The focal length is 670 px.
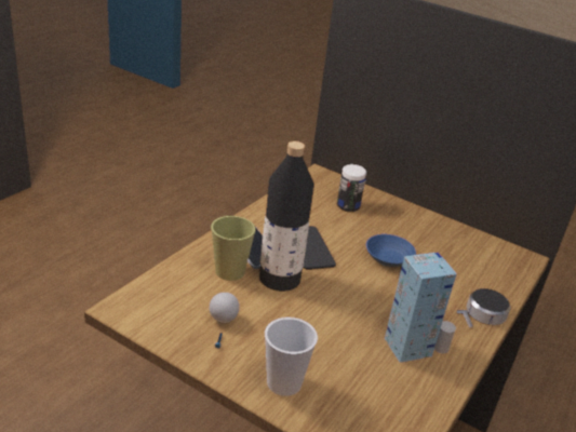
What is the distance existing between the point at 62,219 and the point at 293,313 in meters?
1.56

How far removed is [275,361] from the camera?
108.6 centimetres

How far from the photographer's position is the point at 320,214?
1.64 metres

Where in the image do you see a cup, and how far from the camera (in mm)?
[231, 250], 1328 mm

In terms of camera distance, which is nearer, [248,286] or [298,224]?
[298,224]

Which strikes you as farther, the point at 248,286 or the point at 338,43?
the point at 338,43

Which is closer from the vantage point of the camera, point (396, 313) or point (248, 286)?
point (396, 313)

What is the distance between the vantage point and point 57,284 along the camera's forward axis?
227.5cm

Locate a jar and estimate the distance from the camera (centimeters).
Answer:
(351,188), 161.9 centimeters

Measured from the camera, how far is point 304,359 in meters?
1.08

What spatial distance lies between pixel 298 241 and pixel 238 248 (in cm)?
12.2

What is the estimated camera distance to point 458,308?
1381mm

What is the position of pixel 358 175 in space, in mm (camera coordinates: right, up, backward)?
(169, 97, -1605)

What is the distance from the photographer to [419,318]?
117.6 cm

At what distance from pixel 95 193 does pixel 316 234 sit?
4.946 feet

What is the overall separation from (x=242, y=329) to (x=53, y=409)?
852 mm

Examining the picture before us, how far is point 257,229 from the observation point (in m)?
1.54

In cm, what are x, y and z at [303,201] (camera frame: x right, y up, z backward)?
(2.9, 2.7, -126.3)

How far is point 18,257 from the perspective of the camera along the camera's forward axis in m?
2.38

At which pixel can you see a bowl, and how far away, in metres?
(389, 250), 1.530 metres
